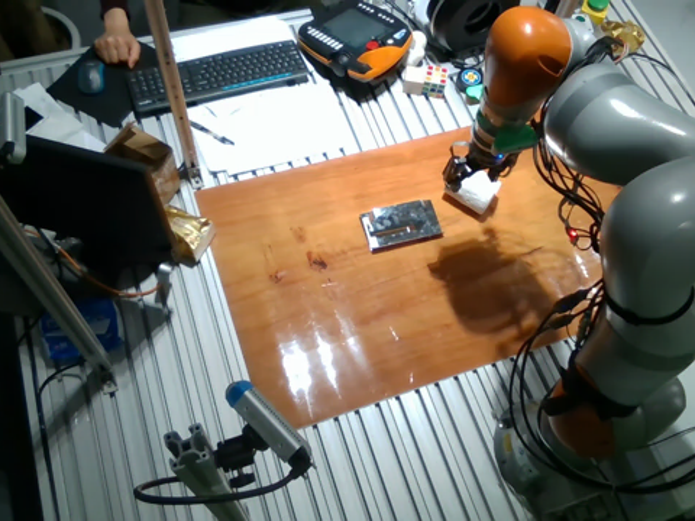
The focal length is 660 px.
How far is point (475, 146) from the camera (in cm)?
120.7
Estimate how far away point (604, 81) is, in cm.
85.2
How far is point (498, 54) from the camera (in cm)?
98.5
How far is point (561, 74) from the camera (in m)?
0.990
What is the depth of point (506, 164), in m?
1.309
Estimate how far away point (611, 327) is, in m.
0.875
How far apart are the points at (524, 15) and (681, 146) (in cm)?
31.6
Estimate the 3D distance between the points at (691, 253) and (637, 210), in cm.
7.2
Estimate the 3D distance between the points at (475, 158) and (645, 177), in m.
0.507
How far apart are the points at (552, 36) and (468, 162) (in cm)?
33.1
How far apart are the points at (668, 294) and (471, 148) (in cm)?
55.5
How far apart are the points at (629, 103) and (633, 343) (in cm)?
30.6
